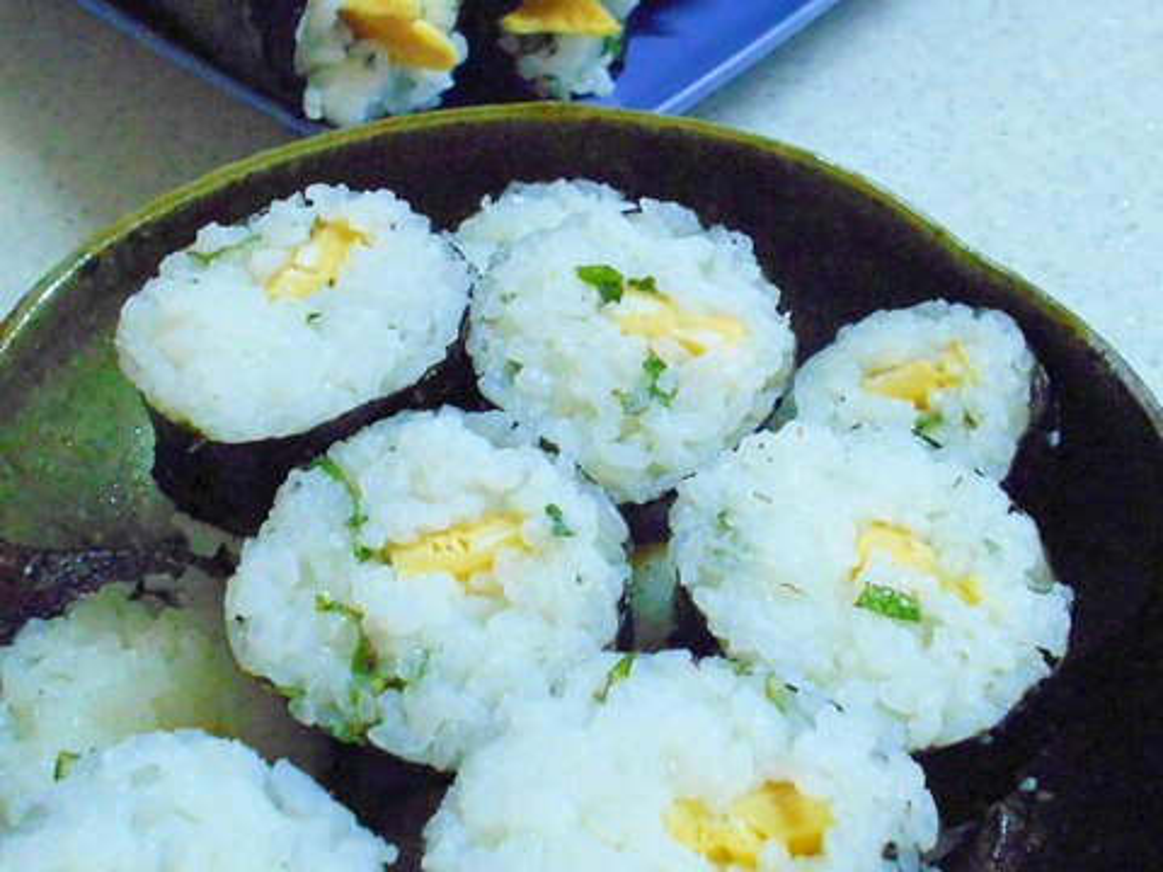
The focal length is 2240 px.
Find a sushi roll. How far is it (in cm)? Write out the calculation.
Pixel: (430, 584)
Endpoints: (236, 652), (619, 517)
Size in pixels = √((619 − 236)² + (652 − 517)²) = 406 px
Actual size ≈ 4.8 cm
Depth = focal length × actual size / size in pixels = 2240 × 4.8 / 406 = 26.5 cm
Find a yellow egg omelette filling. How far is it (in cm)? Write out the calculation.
Pixel: (459, 548)
Endpoints: (391, 563), (519, 534)
Size in pixels = √((519 − 391)² + (563 − 534)²) = 131 px
Actual size ≈ 1.6 cm
Depth = focal length × actual size / size in pixels = 2240 × 1.6 / 131 = 27.4 cm
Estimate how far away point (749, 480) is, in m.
0.28
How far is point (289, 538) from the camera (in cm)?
27.0
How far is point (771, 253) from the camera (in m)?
0.31
